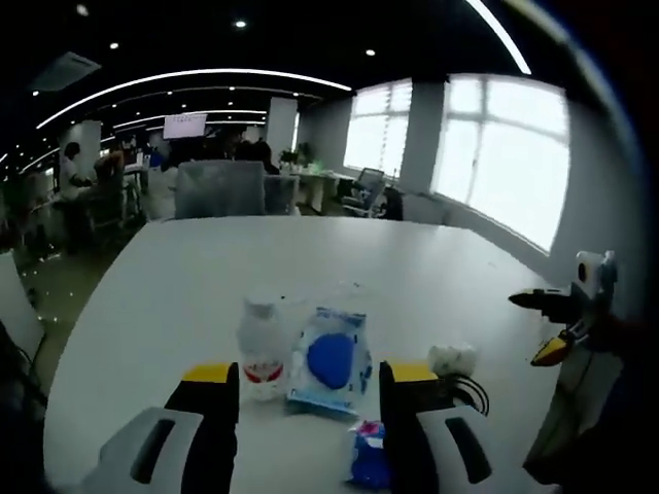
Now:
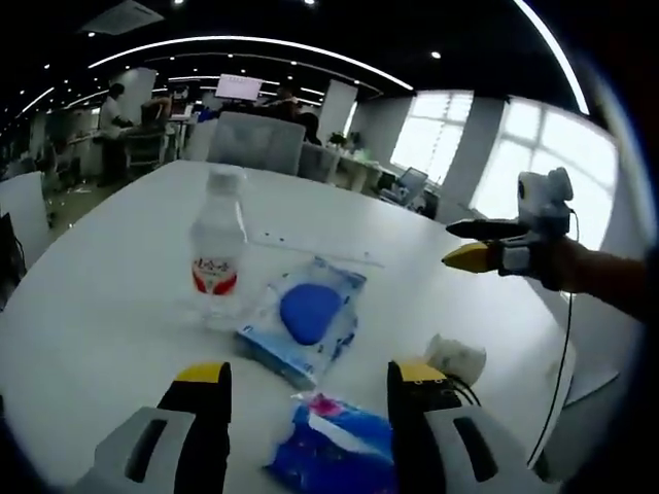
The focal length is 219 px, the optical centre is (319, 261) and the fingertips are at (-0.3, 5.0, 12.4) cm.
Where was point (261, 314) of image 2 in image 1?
[296, 375]
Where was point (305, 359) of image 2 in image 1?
[343, 400]
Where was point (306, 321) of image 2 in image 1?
[332, 369]
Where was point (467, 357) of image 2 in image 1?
[461, 357]
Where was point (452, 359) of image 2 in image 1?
[450, 363]
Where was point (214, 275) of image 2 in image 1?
[266, 370]
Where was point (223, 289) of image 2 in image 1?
[274, 376]
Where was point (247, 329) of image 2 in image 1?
[293, 393]
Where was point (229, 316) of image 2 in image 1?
[279, 389]
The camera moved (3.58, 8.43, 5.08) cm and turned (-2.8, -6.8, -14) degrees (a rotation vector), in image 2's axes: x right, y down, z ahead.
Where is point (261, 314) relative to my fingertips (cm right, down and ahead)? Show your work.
Same point in image 1: (296, 375)
Lens distortion: too large to triangulate
Depth by eye ≈ 27.0 cm
Right of the camera ≈ -7.5 cm
Down from the camera ≈ 6.8 cm
Offset = (right, down, depth) - fingertips = (-7.5, 6.8, 27.0) - (-0.3, 5.0, 12.4) = (-7.2, 1.8, 14.6) cm
Between the fingers? no
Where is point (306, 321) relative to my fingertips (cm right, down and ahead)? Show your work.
Same point in image 1: (332, 369)
Lens distortion: too large to triangulate
Depth by eye ≈ 26.7 cm
Right of the camera ≈ -1.7 cm
Down from the camera ≈ 7.5 cm
Offset = (right, down, depth) - fingertips = (-1.7, 7.5, 26.7) - (-0.3, 5.0, 12.4) = (-1.4, 2.5, 14.3) cm
Between the fingers? no
